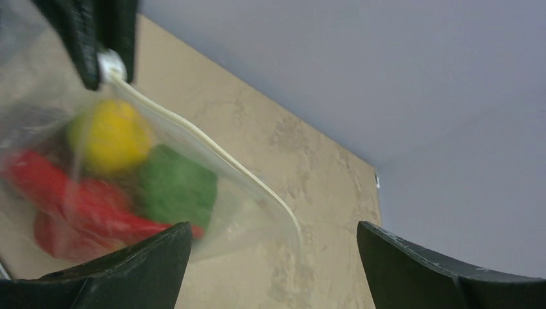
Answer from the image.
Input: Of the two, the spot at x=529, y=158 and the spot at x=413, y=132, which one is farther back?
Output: the spot at x=413, y=132
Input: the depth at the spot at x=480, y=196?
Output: 53.3 centimetres
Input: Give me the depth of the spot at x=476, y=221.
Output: 51.7 centimetres
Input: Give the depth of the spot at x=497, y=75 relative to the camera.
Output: 53.5 centimetres
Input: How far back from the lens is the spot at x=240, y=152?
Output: 48.3 centimetres
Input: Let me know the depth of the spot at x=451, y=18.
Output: 47.0 centimetres
